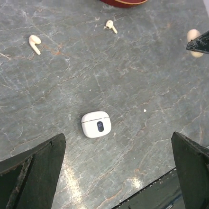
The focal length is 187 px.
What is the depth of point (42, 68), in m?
0.312
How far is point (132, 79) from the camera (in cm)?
41.9
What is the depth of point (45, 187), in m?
0.110
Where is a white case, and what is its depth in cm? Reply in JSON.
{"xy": [95, 124], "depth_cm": 32.0}
